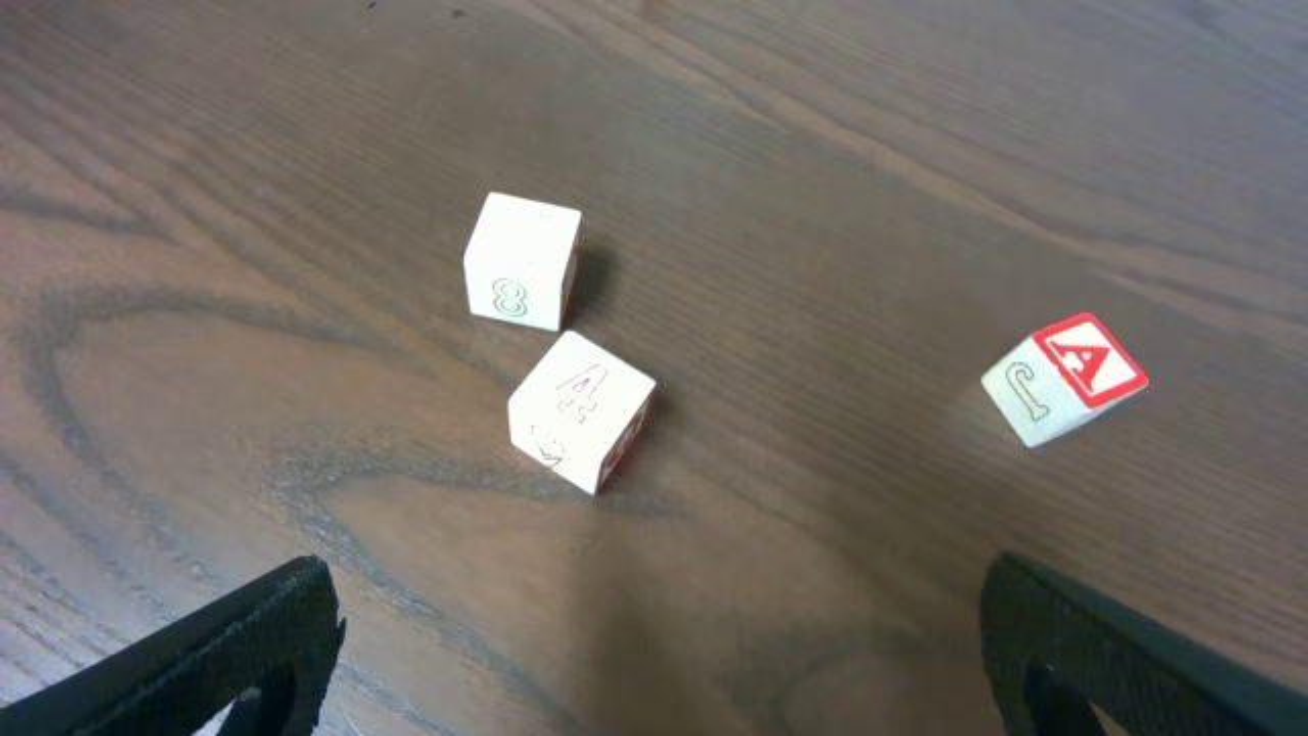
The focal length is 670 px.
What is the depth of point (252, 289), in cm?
21.5
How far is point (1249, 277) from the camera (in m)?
0.286
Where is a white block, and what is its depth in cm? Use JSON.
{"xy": [520, 258], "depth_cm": 19.6}
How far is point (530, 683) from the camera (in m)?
0.169
